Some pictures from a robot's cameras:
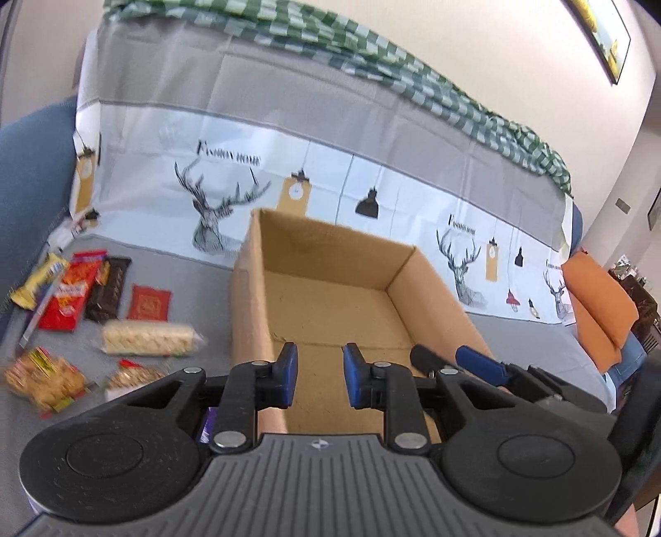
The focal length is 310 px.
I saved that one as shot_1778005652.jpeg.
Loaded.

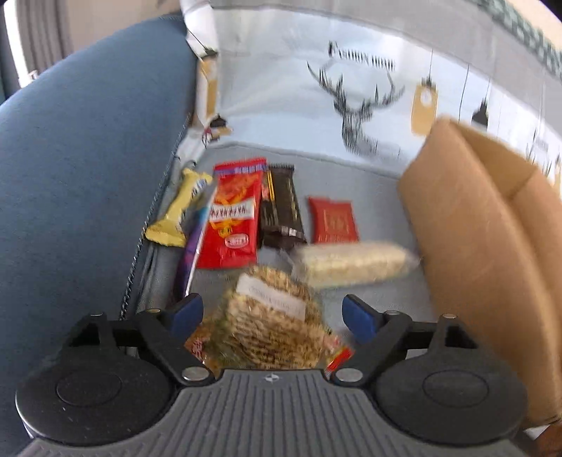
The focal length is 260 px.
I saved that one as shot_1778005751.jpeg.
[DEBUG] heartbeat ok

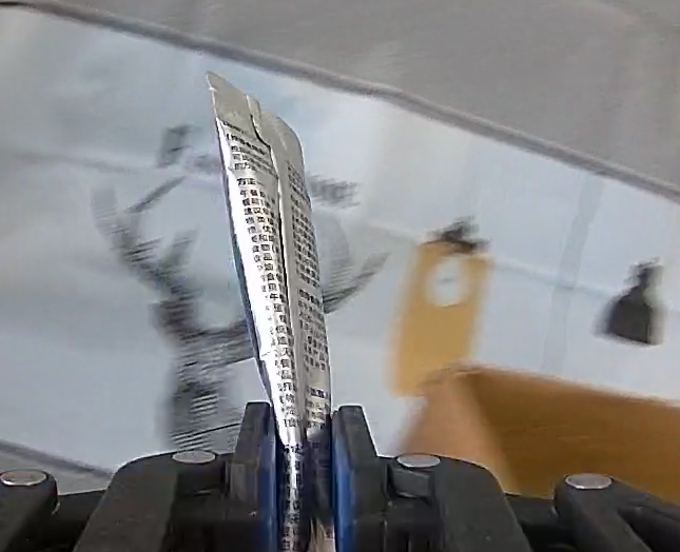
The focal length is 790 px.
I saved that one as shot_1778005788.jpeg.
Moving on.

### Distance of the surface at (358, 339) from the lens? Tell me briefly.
537 mm, roughly.

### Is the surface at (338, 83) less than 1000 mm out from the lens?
yes

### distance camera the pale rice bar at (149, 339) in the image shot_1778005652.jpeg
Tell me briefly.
Approximately 293 mm.

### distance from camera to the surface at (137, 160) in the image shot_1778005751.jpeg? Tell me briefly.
Roughly 183 mm.

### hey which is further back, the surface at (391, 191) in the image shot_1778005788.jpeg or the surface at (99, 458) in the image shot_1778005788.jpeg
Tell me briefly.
Farther: the surface at (391, 191) in the image shot_1778005788.jpeg

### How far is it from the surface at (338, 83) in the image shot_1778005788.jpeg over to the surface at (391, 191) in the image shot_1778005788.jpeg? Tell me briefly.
Estimated: 82 mm.

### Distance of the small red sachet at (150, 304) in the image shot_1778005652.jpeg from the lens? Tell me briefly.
352 mm or so.

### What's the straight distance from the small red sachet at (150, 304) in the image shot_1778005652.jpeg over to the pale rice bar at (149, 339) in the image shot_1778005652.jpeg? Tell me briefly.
That's roughly 75 mm.

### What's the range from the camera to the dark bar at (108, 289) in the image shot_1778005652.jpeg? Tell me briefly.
That's 327 mm.

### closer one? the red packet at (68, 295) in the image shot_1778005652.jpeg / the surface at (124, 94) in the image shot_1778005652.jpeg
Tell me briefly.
The red packet at (68, 295) in the image shot_1778005652.jpeg, it seems.

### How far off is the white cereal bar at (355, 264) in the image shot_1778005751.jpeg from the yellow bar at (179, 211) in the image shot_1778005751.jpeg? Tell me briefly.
I'd say 171 mm.

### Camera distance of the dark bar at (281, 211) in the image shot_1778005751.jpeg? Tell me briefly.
Close to 275 mm.

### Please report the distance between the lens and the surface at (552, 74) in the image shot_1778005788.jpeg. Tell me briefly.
That's 558 mm.

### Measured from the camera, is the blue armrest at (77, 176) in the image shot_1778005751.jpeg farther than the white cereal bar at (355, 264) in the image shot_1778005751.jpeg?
no

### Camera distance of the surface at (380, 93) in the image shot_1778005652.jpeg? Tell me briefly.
Somewhere near 574 mm.

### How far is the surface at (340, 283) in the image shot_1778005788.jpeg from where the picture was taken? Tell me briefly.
Depth: 531 mm.

